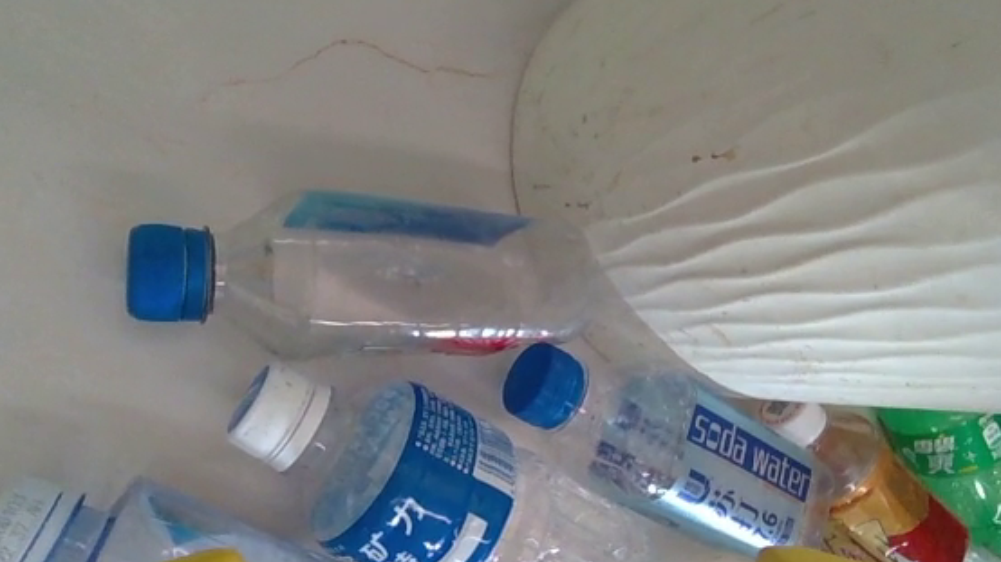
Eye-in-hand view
Pushing the round cream-white bin located at x=783, y=114 to the blue-labelled bottle located at x=654, y=440 moves it, in depth from the camera, farther
The blue-capped bottle located at x=329, y=271 is offset from the blue-labelled bottle located at x=654, y=440, in the camera's directions, by 0.115 m left, 0.062 m up and 0.055 m back.
The direction the round cream-white bin located at x=783, y=114 must move sideways to be horizontally centred in the image is left.
the on-screen vertical direction for getting the blue-capped bottle located at x=329, y=271 to the round cream-white bin located at x=783, y=114 is up
